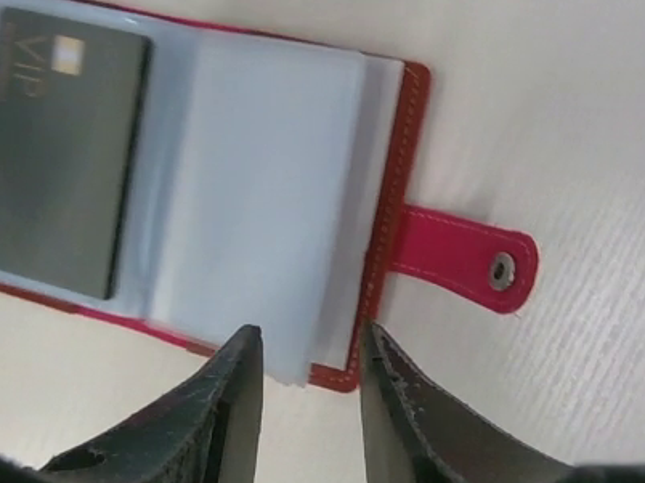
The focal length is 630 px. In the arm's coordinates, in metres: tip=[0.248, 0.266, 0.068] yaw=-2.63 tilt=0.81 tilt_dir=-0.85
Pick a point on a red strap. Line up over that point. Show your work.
Red strap: pixel (464, 255)
Where the gripper would land: (348, 301)
Offset right in the picture ≈ 0.036 m
Offset up in the picture ≈ 0.015 m
Picture right, in the arm's axes = (cos(yaw), sin(yaw)) = (cos(-2.63), sin(-2.63)) = (-0.872, -0.490)
Picture up, in the arm's axes = (-sin(yaw), cos(yaw)) = (0.490, -0.872)
Move = offset right × picture right + offset up × picture up = 0.036 × (-0.872, -0.490) + 0.015 × (0.490, -0.872) = (-0.024, -0.031) m
New position = tip + move = (0.248, 0.266) + (-0.024, -0.031) = (0.224, 0.235) m
Length of the move = √((-0.024)² + (-0.031)²) = 0.039 m
Lined up before the move (within 0.02 m)? 0.039 ≥ 0.02, so no
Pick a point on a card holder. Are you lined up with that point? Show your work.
Card holder: pixel (178, 182)
Where the gripper would land: (348, 301)
Offset right in the picture ≈ -0.054 m
Offset up in the picture ≈ 0.037 m
Picture right, in the arm's axes = (cos(yaw), sin(yaw)) = (cos(-2.63), sin(-2.63)) = (-0.872, -0.490)
Picture up, in the arm's axes = (-sin(yaw), cos(yaw)) = (0.490, -0.872)
Move = offset right × picture right + offset up × picture up = -0.054 × (-0.872, -0.490) + 0.037 × (0.490, -0.872) = (0.065, -0.006) m
New position = tip + move = (0.248, 0.266) + (0.065, -0.006) = (0.313, 0.260) m
Length of the move = √(0.065² + (-0.006)²) = 0.065 m
Lined up (within 0.02 m)? 0.065 ≥ 0.02, so no
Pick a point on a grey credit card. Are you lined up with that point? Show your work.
Grey credit card: pixel (68, 77)
Where the gripper would land: (348, 301)
Offset right in the picture ≈ -0.091 m
Offset up in the picture ≈ 0.071 m
Picture right, in the arm's axes = (cos(yaw), sin(yaw)) = (cos(-2.63), sin(-2.63)) = (-0.872, -0.490)
Picture up, in the arm's axes = (-sin(yaw), cos(yaw)) = (0.490, -0.872)
Move = offset right × picture right + offset up × picture up = -0.091 × (-0.872, -0.490) + 0.071 × (0.490, -0.872) = (0.114, -0.017) m
New position = tip + move = (0.248, 0.266) + (0.114, -0.017) = (0.362, 0.249) m
Length of the move = √(0.114² + (-0.017)²) = 0.115 m
Lined up (within 0.02 m)? 0.115 ≥ 0.02, so no
